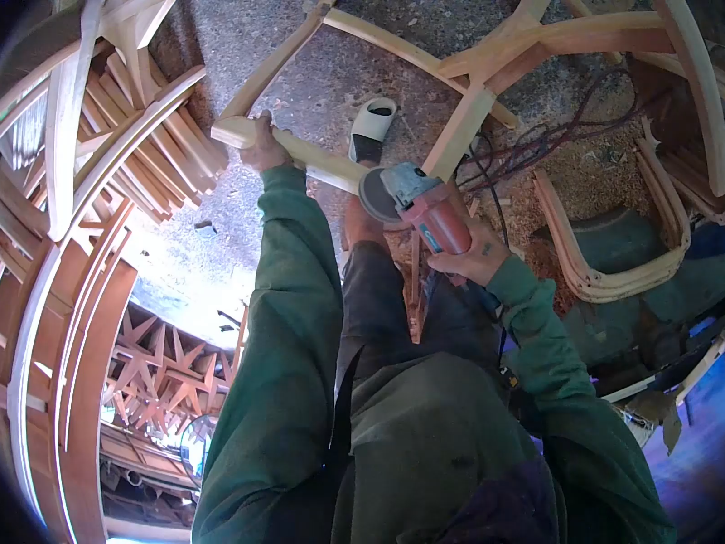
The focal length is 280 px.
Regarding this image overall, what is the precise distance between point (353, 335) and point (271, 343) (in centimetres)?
26.7

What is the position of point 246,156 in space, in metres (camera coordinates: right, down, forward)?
(-0.183, -0.177, 0.382)

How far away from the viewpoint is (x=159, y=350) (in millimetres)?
2105

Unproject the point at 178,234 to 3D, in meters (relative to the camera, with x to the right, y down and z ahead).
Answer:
(-1.002, -0.191, 1.267)

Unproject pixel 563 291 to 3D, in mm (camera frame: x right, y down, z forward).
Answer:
(829, 88, 934)

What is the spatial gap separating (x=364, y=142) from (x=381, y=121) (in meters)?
0.09

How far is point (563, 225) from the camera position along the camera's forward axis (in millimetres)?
736

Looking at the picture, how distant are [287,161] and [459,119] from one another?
12.12 inches

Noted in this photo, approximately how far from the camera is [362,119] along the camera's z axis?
771 millimetres

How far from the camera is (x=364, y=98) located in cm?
73.1

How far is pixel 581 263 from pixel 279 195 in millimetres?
877

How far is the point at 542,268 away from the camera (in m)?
1.02

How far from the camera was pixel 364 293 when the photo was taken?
0.56 metres

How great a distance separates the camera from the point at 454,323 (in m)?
0.54

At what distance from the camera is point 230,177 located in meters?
1.00

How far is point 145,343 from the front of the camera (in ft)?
7.12

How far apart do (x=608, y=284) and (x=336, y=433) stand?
0.88m

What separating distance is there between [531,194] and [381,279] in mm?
797
